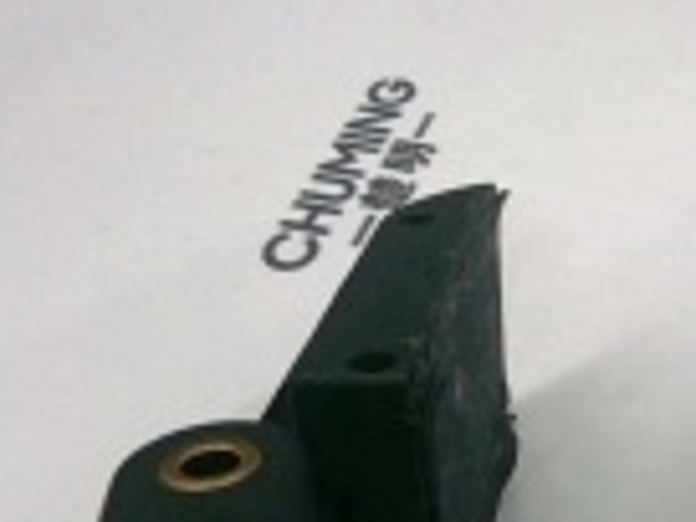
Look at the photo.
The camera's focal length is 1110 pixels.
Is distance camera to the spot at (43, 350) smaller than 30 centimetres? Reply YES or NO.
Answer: YES
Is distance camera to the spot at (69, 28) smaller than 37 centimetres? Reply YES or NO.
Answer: YES
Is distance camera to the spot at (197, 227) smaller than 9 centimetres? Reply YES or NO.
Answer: NO
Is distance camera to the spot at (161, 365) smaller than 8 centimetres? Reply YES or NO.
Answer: NO
